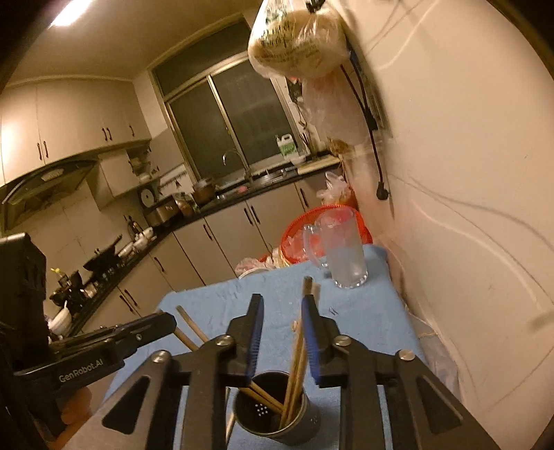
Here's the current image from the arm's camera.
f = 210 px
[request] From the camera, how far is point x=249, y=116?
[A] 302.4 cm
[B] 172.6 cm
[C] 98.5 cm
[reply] [B] 172.6 cm
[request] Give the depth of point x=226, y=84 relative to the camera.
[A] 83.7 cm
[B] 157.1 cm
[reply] [B] 157.1 cm
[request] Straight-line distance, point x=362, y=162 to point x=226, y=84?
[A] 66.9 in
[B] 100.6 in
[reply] [A] 66.9 in
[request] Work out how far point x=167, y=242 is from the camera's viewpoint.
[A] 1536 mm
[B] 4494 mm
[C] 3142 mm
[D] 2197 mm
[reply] [A] 1536 mm
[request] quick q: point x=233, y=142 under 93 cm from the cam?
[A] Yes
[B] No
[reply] [B] No
